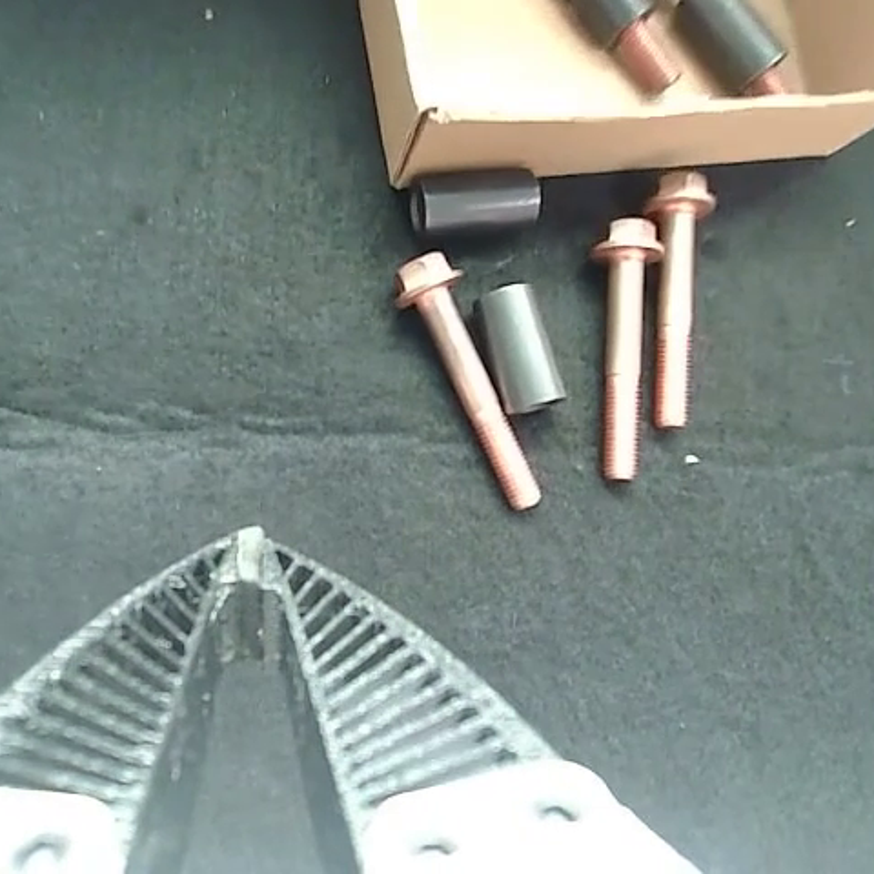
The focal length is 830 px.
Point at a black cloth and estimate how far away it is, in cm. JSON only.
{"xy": [82, 244], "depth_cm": 22.6}
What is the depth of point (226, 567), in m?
0.117
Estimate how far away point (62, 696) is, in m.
0.089
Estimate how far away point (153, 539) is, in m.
0.214
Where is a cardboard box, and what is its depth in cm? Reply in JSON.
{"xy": [496, 82], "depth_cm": 24.3}
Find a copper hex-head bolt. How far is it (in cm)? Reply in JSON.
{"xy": [426, 277], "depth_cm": 21.7}
